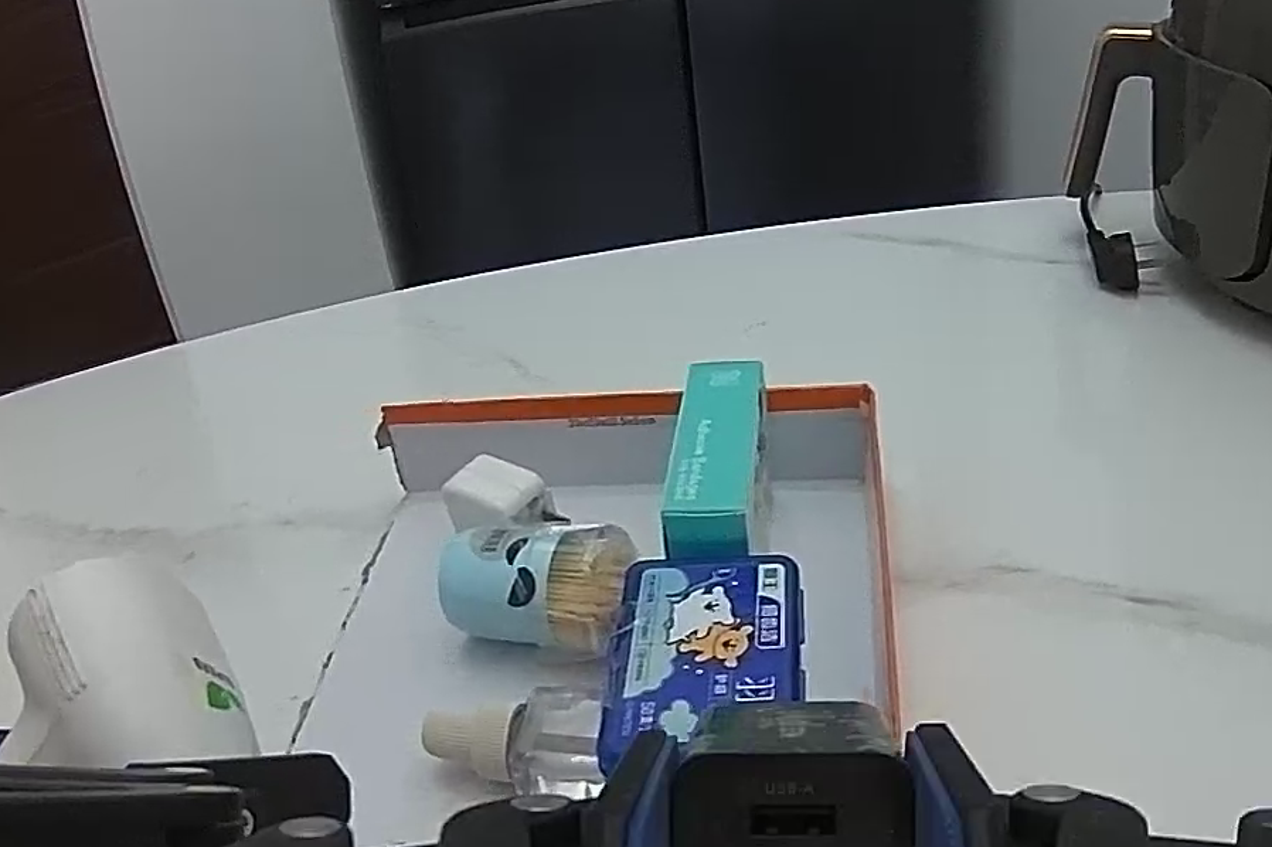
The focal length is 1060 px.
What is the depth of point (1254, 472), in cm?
47.5
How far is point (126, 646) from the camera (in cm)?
16.6
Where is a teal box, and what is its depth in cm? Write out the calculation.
Position in the image: (710, 509)
Endpoints: (669, 460), (762, 460)
Size in pixels = 762 - 669 = 93 px
Real size: about 3.4 cm
Distance = focal length * real size / size in pixels = 1060 * 3.4 / 93 = 38.8 cm
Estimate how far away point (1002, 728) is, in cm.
36.6
